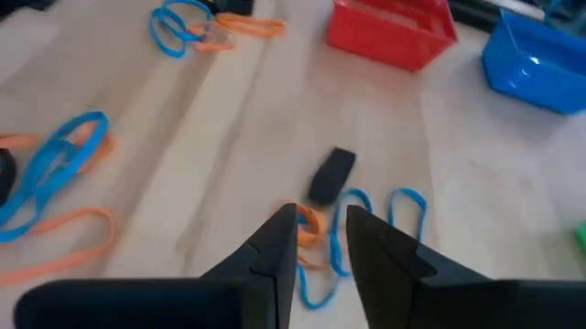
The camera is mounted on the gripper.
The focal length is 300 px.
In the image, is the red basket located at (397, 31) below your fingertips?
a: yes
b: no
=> b: no
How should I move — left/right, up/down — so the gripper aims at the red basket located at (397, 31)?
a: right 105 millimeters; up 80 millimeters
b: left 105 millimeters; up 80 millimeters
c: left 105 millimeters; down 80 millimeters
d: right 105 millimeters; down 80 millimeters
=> a: right 105 millimeters; up 80 millimeters
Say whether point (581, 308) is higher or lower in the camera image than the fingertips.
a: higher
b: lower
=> b: lower
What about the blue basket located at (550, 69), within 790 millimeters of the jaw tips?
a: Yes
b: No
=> a: Yes
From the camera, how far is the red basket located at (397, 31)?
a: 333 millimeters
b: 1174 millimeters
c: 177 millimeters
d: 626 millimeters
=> a: 333 millimeters
